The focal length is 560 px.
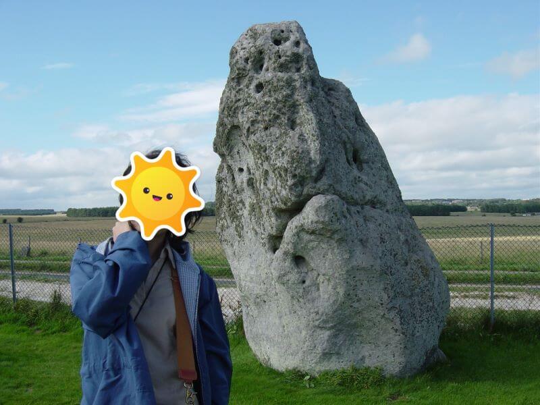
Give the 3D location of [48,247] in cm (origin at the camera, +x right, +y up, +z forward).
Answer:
(-1018, -207, 2581)

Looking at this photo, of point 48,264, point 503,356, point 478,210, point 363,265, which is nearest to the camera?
point 363,265

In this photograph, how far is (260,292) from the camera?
720 centimetres

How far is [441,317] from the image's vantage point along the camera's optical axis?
7332 mm

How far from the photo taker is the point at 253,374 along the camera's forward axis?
7.30 metres

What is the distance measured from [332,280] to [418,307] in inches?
49.8

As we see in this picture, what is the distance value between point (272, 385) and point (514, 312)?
479cm

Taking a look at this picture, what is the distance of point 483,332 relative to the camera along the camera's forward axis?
872 cm

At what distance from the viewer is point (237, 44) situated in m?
7.04

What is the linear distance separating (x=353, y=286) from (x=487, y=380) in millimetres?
2284

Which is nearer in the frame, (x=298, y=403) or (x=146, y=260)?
(x=146, y=260)

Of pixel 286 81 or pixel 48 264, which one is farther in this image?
pixel 48 264

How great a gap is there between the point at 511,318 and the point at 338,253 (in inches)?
169

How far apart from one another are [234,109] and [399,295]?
9.89ft

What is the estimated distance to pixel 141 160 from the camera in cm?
279

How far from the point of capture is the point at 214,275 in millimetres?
17422

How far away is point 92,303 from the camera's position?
2604 mm

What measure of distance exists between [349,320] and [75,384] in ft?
12.3

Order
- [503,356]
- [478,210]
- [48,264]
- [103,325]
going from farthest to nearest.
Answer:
[478,210]
[48,264]
[503,356]
[103,325]

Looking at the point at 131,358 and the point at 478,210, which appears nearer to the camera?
the point at 131,358

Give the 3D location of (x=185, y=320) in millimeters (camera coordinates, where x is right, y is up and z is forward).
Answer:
(-436, -606, 2885)

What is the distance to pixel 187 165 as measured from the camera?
2.96 metres

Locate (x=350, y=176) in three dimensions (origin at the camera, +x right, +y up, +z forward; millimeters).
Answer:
(962, 310, 6684)
